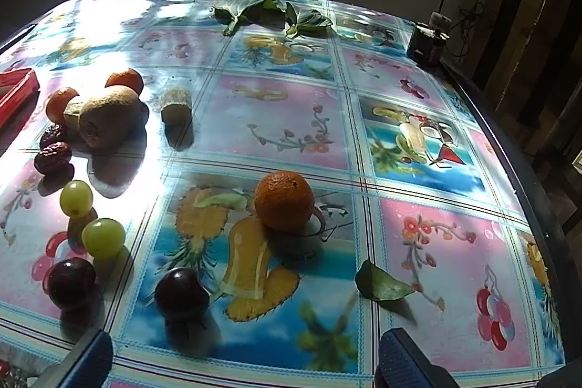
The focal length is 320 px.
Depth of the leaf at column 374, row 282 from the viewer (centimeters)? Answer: 18.2 centimeters.
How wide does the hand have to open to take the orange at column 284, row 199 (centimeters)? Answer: 3.5 centimeters.
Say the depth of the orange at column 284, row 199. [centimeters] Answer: 18.1 centimeters.
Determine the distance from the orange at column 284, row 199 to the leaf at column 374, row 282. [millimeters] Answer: 74 millimeters.
